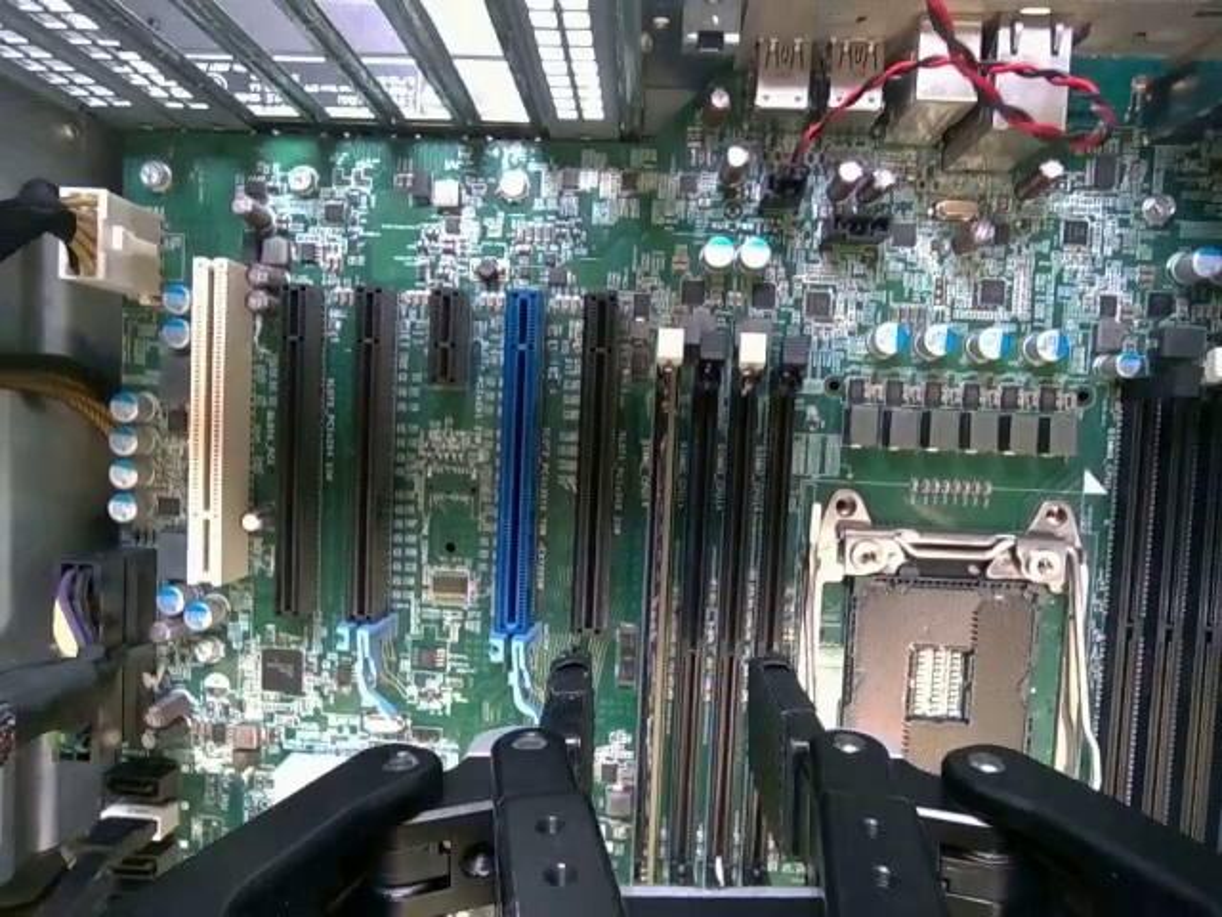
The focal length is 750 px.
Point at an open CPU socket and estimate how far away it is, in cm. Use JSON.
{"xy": [946, 650], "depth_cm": 20.1}
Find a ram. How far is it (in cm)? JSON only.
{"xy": [663, 612], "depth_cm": 20.3}
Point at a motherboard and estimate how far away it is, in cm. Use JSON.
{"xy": [442, 572], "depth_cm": 20.8}
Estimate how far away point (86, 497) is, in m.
0.204
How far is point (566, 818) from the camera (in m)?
0.086
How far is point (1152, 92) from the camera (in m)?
0.190
